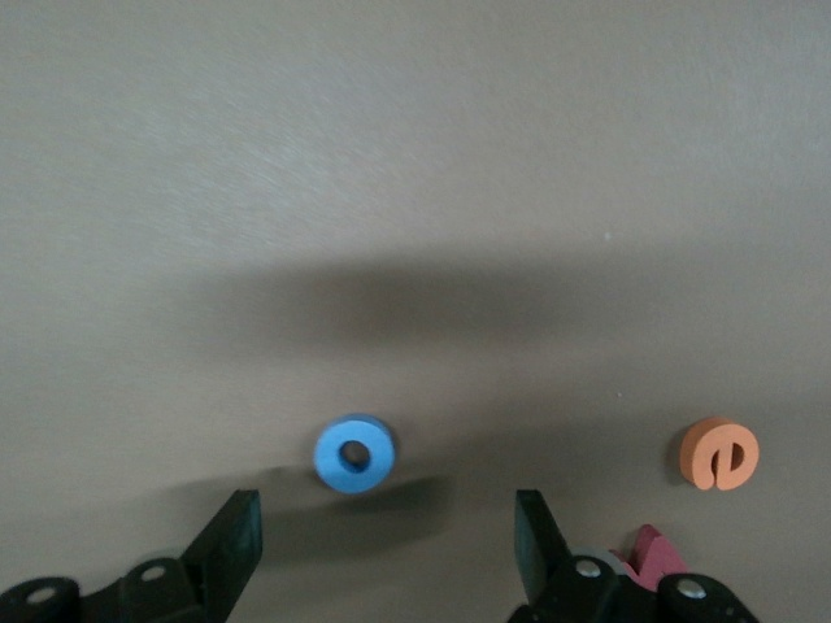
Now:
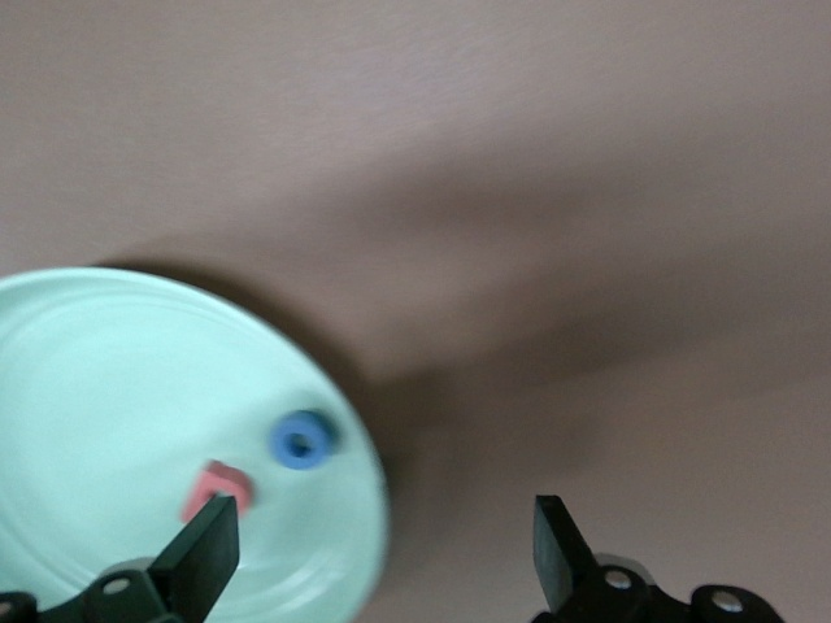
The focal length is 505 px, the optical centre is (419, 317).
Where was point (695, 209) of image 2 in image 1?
[104, 424]
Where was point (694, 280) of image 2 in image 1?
[106, 502]
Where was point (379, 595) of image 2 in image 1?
out of view
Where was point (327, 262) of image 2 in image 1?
out of view
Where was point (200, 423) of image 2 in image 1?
out of view
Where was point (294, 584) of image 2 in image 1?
out of view
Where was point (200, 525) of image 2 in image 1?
on the gripper
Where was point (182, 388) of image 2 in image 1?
out of view
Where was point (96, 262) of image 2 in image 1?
out of view
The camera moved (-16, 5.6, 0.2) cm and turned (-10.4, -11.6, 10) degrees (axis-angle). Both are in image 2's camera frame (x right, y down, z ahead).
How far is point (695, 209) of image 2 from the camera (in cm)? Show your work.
Match in image 1: (104, 424)
Lens distortion: small
With the camera's turn undone = (104, 424) rotated by (10.4, 11.6, -10) degrees = (250, 364)
Parallax in x = 250 - 695 = -445 px
Pixels from centre = 250 - 419 = -169 px
Depth = (focal length * move right - pixels from centre * move ahead) / parallax = (505 * (-16) - (-169) * 0.2) / (-445) = (-8080 - (-33.8)) / (-445) = -8046.2 / (-445) = 18.1 cm
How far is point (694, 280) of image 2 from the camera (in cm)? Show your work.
Match in image 1: (106, 502)
Lens distortion: small
With the camera's turn undone = (106, 502) rotated by (10.4, 11.6, -10) degrees = (268, 428)
Parallax in x = 268 - 694 = -426 px
Pixels from centre = 268 - 419 = -151 px
Depth = (focal length * move right - pixels from centre * move ahead) / parallax = (505 * (-16) - (-151) * 0.2) / (-426) = (-8080 - (-30.2)) / (-426) = -8049.8 / (-426) = 18.9 cm
